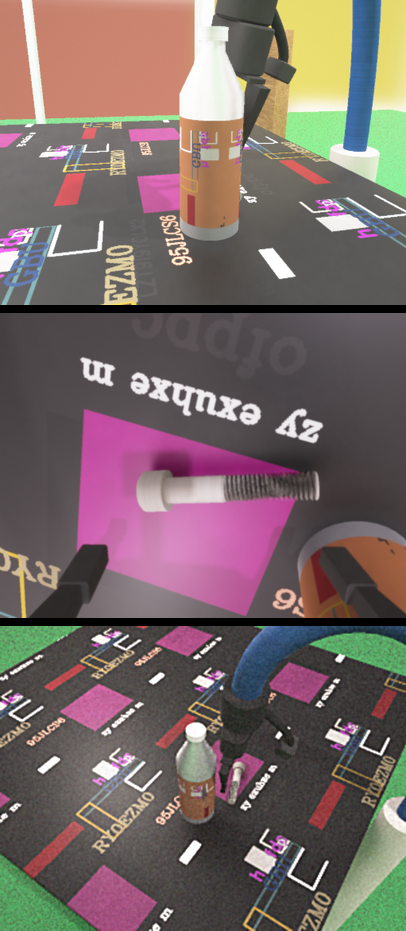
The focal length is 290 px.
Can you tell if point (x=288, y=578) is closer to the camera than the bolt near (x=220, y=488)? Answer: No.
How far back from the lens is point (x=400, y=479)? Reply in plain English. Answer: Around 15.9 cm.
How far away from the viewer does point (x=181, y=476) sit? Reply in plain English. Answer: Somewhere near 18.6 cm.
